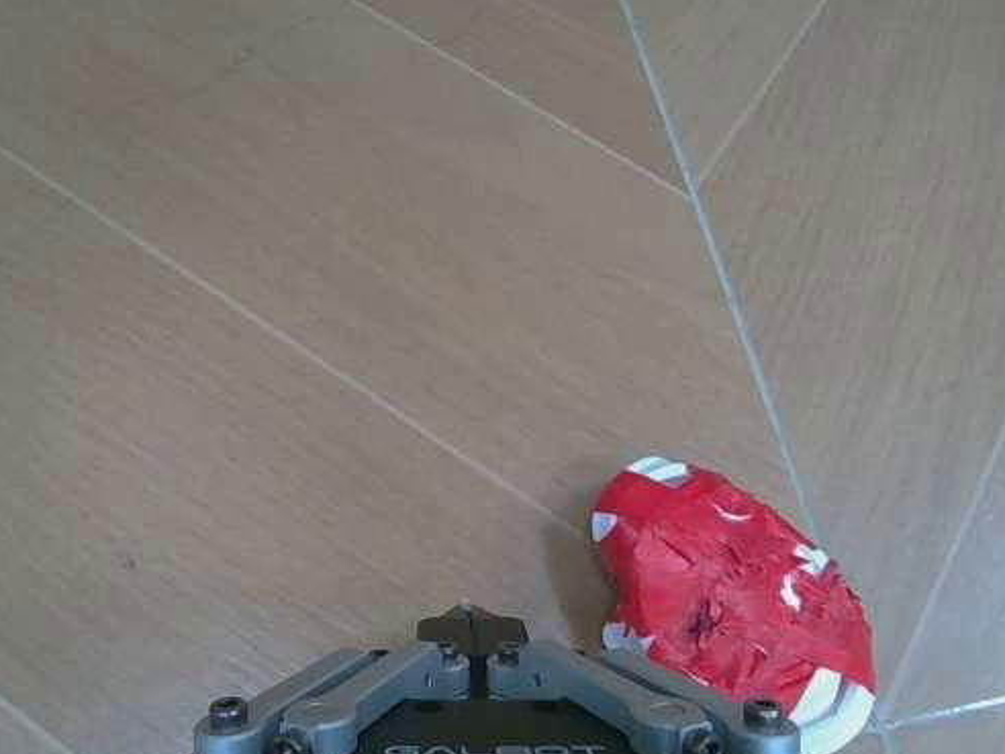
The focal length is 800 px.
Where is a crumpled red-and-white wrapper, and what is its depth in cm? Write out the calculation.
Position in the image: (730, 605)
Edges: (589, 520), (876, 678)
Size in the image = √((876 - 589)² + (678 - 520)²) = 328 px
Real size ≈ 9.1 cm
Depth = focal length · real size / size in the image = 800 · 9.1 / 328 = 22.2 cm
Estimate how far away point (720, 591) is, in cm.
22.2
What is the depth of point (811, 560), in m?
0.232
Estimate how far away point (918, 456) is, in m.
0.283
